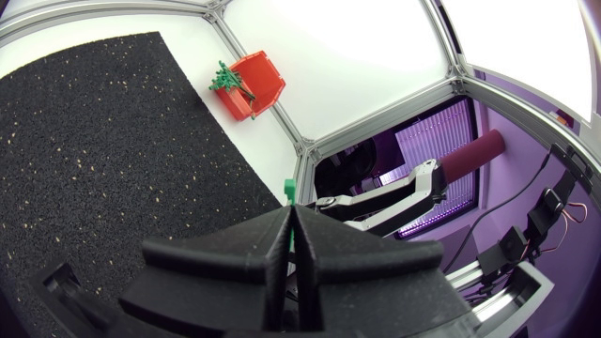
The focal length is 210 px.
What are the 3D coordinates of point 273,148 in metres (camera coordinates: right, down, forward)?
(-0.060, -0.015, 0.706)

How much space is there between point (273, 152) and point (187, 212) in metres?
0.416

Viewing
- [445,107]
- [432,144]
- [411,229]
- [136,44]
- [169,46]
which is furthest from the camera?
[411,229]

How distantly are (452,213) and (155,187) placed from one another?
393.2cm

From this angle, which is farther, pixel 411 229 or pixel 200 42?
pixel 411 229

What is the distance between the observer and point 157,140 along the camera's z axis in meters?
0.302

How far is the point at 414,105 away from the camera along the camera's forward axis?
0.730m

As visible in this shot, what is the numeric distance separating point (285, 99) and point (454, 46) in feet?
2.462

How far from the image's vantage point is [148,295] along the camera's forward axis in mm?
28

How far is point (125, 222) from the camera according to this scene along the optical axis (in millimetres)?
200

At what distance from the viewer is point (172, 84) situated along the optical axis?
0.377 m

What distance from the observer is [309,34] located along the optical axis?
2.262ft

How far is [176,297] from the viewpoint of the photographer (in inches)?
1.16

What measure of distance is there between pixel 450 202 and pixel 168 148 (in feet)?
12.250

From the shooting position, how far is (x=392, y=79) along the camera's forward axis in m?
0.723

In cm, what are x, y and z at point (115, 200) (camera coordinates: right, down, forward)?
(-22.6, 6.1, 20.0)

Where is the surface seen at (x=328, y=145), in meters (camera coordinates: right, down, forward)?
(0.149, -0.034, 0.862)

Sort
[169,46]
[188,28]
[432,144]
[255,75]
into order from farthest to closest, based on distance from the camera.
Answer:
[432,144], [255,75], [188,28], [169,46]

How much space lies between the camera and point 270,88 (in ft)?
2.256

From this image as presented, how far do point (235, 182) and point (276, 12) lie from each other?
2.042ft

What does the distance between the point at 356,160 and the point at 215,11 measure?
1.139m

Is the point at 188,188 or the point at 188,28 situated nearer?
the point at 188,188

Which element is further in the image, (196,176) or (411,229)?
(411,229)
